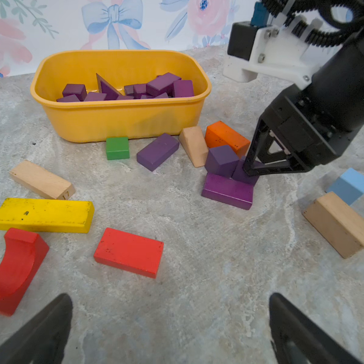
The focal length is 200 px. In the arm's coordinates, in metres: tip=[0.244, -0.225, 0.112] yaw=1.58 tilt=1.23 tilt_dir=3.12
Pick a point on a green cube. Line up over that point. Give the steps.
Green cube: pixel (117, 148)
Spot straight below the gripper: (162, 339)
Error right in the image ≈ -0.070 m
Error up in the image ≈ 0.205 m
Image right, in the arm's axes = (cos(yaw), sin(yaw)) = (cos(1.58), sin(1.58)) = (-0.009, 1.000)
Image up, in the arm's axes = (-sin(yaw), cos(yaw)) = (-1.000, -0.009)
Move = error right · image right + error up · image up = -0.070 · (-0.009, 1.000) + 0.205 · (-1.000, -0.009) = (-0.204, -0.072) m
Target = tip + move = (0.244, -0.225) + (-0.204, -0.072) = (0.040, -0.297) m
Distance to move = √((-0.204)² + (-0.072)²) = 0.216 m
Lined up already (within 0.02 m)? 0.216 ≥ 0.02, so no
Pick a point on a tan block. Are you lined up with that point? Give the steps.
Tan block: pixel (341, 225)
Spot straight below the gripper: (162, 339)
Error right in the image ≈ 0.190 m
Error up in the image ≈ 0.092 m
Image right, in the arm's axes = (cos(yaw), sin(yaw)) = (cos(1.58), sin(1.58)) = (-0.009, 1.000)
Image up, in the arm's axes = (-sin(yaw), cos(yaw)) = (-1.000, -0.009)
Move = error right · image right + error up · image up = 0.190 · (-0.009, 1.000) + 0.092 · (-1.000, -0.009) = (-0.094, 0.189) m
Target = tip + move = (0.244, -0.225) + (-0.094, 0.189) = (0.150, -0.036) m
Distance to move = √((-0.094)² + 0.189²) = 0.211 m
Lined up (within 0.02 m)? 0.211 ≥ 0.02, so no
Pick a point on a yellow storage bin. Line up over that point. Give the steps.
Yellow storage bin: pixel (120, 119)
Spot straight below the gripper: (162, 339)
Error right in the image ≈ -0.066 m
Error up in the image ≈ 0.225 m
Image right, in the arm's axes = (cos(yaw), sin(yaw)) = (cos(1.58), sin(1.58)) = (-0.009, 1.000)
Image up, in the arm's axes = (-sin(yaw), cos(yaw)) = (-1.000, -0.009)
Move = error right · image right + error up · image up = -0.066 · (-0.009, 1.000) + 0.225 · (-1.000, -0.009) = (-0.224, -0.068) m
Target = tip + move = (0.244, -0.225) + (-0.224, -0.068) = (0.020, -0.293) m
Distance to move = √((-0.224)² + (-0.068)²) = 0.234 m
Lined up already (within 0.02 m)? 0.234 ≥ 0.02, so no
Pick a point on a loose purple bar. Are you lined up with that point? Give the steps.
Loose purple bar: pixel (157, 152)
Spot straight below the gripper: (162, 339)
Error right in the image ≈ -0.013 m
Error up in the image ≈ 0.201 m
Image right, in the arm's axes = (cos(yaw), sin(yaw)) = (cos(1.58), sin(1.58)) = (-0.009, 1.000)
Image up, in the arm's axes = (-sin(yaw), cos(yaw)) = (-1.000, -0.009)
Move = error right · image right + error up · image up = -0.013 · (-0.009, 1.000) + 0.201 · (-1.000, -0.009) = (-0.201, -0.015) m
Target = tip + move = (0.244, -0.225) + (-0.201, -0.015) = (0.043, -0.240) m
Distance to move = √((-0.201)² + (-0.015)²) = 0.202 m
Lined up (within 0.02 m)? 0.202 ≥ 0.02, so no
